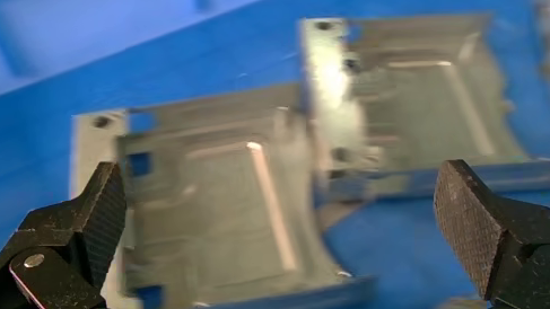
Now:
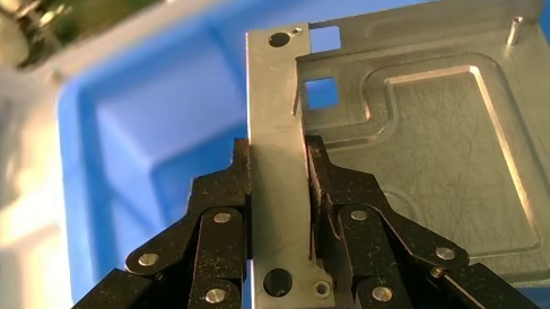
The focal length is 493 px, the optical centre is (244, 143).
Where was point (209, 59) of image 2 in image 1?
out of view
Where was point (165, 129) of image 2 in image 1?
out of view
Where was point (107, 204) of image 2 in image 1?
out of view
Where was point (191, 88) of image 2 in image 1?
out of view
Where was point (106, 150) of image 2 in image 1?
out of view
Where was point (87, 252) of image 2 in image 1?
out of view
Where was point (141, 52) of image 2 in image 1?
out of view
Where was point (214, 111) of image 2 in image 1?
out of view
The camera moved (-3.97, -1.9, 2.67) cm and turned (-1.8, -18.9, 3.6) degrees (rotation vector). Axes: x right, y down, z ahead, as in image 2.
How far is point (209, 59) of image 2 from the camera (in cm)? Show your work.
In image 1: out of view, so can't triangulate
Estimated depth ~ 26.1 cm
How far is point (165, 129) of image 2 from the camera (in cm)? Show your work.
In image 1: out of view, so can't triangulate
Estimated depth ~ 28.1 cm
